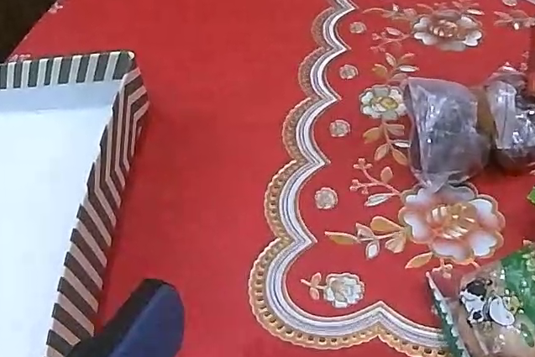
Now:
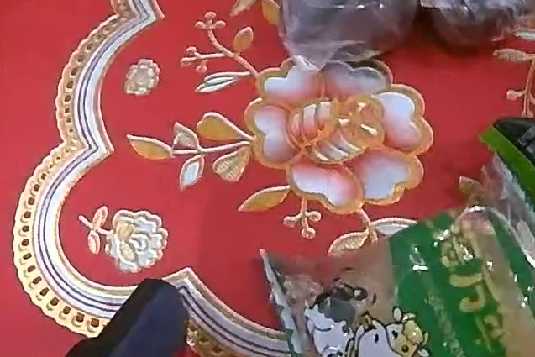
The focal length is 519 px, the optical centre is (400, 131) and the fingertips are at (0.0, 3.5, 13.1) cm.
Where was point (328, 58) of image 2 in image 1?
[443, 182]
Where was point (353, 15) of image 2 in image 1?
[458, 157]
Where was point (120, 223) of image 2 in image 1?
[331, 281]
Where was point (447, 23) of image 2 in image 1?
[507, 157]
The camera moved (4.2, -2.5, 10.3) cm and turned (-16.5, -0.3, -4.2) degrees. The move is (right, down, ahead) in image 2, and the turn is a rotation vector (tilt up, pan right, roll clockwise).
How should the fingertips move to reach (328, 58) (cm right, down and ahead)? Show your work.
Same point in image 1: (443, 182)
Lens distortion: small
Without the rotation = (443, 182) rotated by (16.5, 0.3, 4.2) degrees = (448, 34)
Parallax in x = 448 − 328 = 120 px
Pixels from centre = 448 − 400 = 48 px
Depth = (focal length × move right − pixels from centre × move ahead) / parallax = (519 × 4.2 − 48 × 10.3) / 120 = (2179.8 − 494.4) / 120 = 1685.4 / 120 = 14.0 cm
Right of the camera = (x − centre x) × depth / focal length = (328 − 400) × 14.0 / 519 = -1.9 cm
Down from the camera = (y − centre y) × depth / focal length = (58 − 131) × 14.0 / 519 = -2.0 cm
From the fingertips = (right, down, depth) − fingertips = (-1.9, -2.0, 14.0) − (0.0, 3.5, 13.1) = (-1.9, -5.5, 0.9) cm
Is that point where the fingertips would close? no
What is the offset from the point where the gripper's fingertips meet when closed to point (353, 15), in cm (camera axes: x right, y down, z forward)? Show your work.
Same point in image 1: (458, 157)
Lens distortion: small
Without the rotation = (458, 157) rotated by (16.5, 0.3, 4.2) degrees = (466, 10)
Parallax in x = 466 − 353 = 113 px
Pixels from centre = 466 − 400 = 66 px
Depth = (focal length × move right − pixels from centre × move ahead) / parallax = (519 × 4.2 − 66 × 10.3) / 113 = (2179.8 − 679.8) / 113 = 1500 / 113 = 13.3 cm
Right of the camera = (x − centre x) × depth / focal length = (353 − 400) × 13.3 / 519 = -1.2 cm
Down from the camera = (y − centre y) × depth / focal length = (15 − 131) × 13.3 / 519 = -3.0 cm
From the fingertips = (right, down, depth) − fingertips = (-1.2, -3.0, 13.3) − (0.0, 3.5, 13.1) = (-1.2, -6.5, 0.2) cm
Is that point where the fingertips would close? no
